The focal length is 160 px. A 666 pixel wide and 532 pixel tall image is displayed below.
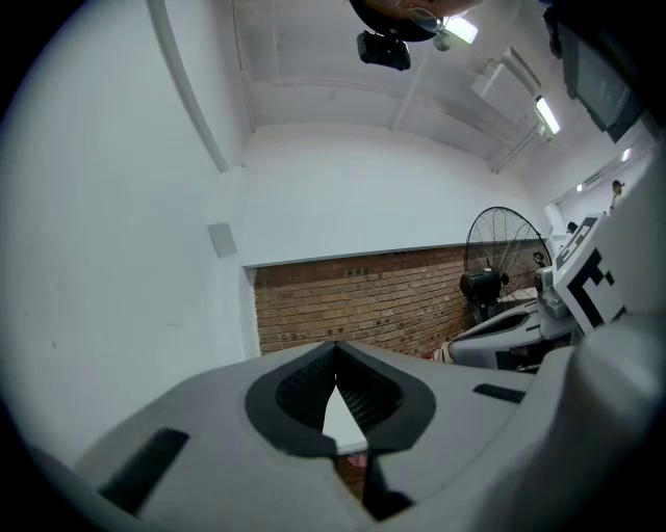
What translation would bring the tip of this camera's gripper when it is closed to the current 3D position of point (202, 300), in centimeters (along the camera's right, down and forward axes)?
(-71.7, 13.5, 58.7)

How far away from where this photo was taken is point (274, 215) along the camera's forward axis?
42.48 inches

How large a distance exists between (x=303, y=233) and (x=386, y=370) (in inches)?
42.15

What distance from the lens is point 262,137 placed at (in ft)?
4.347

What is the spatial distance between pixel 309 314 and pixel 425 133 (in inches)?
112.04

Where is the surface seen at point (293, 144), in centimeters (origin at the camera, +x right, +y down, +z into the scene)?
(-39.2, -121.5, 131.4)

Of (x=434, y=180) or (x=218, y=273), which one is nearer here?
(x=218, y=273)

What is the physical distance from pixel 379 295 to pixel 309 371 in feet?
3.848

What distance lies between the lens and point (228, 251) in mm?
910

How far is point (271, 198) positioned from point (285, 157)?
1.671 ft

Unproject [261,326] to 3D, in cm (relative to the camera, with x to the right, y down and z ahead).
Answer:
(-51.1, 43.4, 102.4)

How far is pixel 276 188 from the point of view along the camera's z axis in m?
1.143

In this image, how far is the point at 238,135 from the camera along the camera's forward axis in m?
1.064

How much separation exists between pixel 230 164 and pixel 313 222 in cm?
82.3

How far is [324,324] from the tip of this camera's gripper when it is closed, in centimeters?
103.6

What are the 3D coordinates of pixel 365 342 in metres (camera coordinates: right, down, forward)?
(0.238, 0.560, 1.071)

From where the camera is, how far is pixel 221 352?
754 millimetres

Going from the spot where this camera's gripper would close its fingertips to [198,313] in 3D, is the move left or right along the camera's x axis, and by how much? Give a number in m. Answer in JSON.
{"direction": "left", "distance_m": 0.705}

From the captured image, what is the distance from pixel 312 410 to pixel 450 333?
62.42 inches

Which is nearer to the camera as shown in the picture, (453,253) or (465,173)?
(453,253)

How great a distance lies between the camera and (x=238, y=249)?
3.089 feet

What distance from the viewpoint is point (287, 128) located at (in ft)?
4.586

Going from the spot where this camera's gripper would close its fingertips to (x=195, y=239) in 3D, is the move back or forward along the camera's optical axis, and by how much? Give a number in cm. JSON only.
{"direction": "forward", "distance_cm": 57.6}

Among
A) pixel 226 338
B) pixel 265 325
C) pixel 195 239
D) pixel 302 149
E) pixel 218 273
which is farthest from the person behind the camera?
pixel 302 149

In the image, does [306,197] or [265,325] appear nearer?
[265,325]

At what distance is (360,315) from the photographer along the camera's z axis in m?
1.121

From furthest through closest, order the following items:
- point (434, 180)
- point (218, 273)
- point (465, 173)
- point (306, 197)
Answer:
1. point (465, 173)
2. point (434, 180)
3. point (306, 197)
4. point (218, 273)
